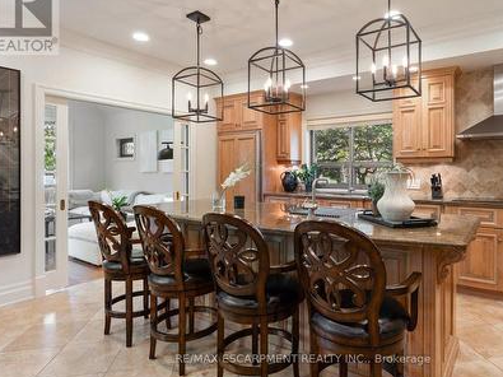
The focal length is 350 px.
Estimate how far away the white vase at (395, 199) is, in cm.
207.2
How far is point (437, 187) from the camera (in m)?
4.22
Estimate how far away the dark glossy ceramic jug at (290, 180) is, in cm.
539.8
